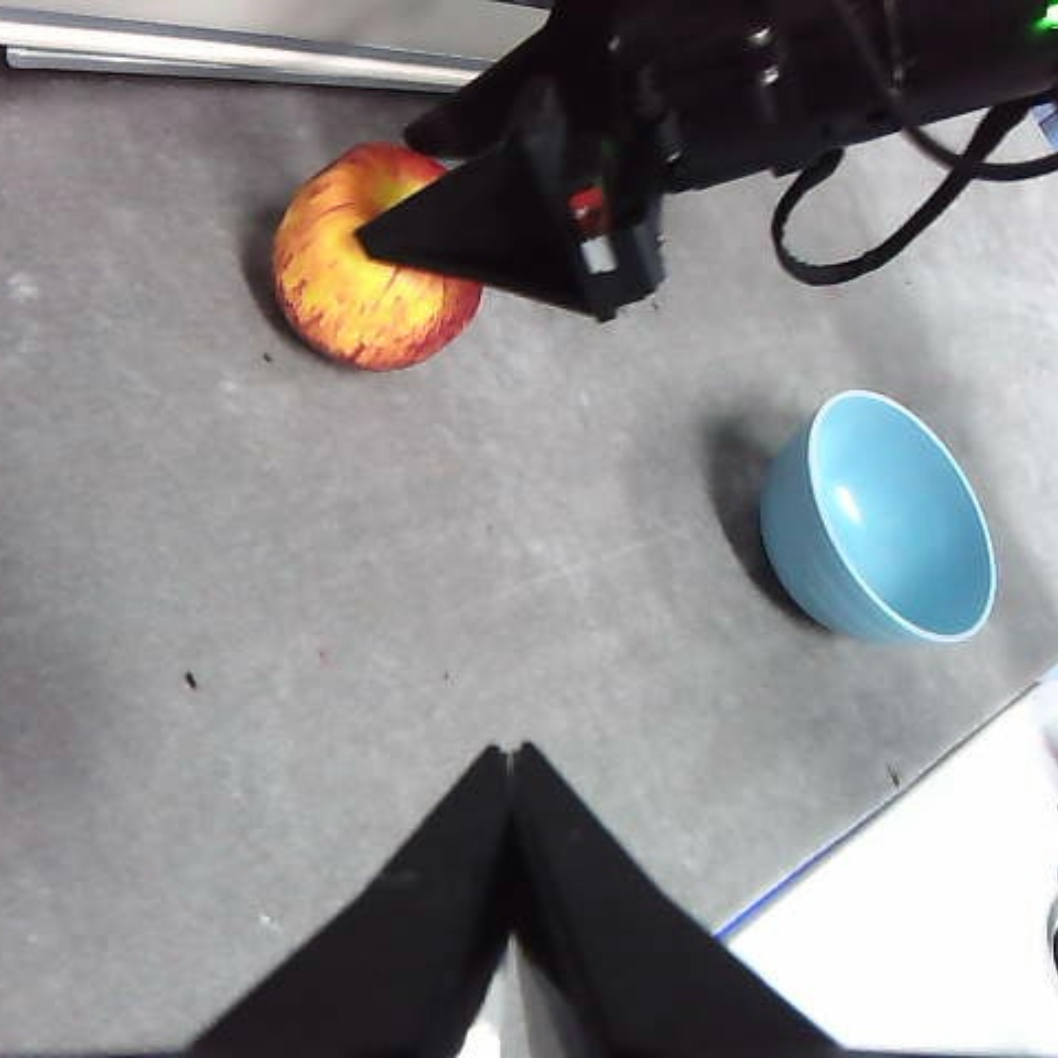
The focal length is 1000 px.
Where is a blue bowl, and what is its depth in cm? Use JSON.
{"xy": [880, 519], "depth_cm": 50.8}
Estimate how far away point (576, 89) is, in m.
0.307
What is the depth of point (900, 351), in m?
0.624
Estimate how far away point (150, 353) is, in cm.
33.7
